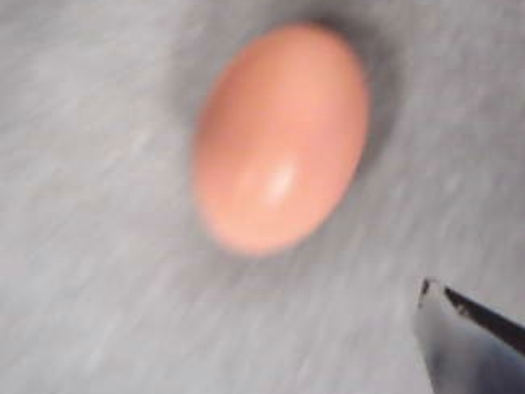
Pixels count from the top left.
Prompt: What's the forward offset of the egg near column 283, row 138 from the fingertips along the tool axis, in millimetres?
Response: 51 millimetres

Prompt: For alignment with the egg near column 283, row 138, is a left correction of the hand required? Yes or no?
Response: no

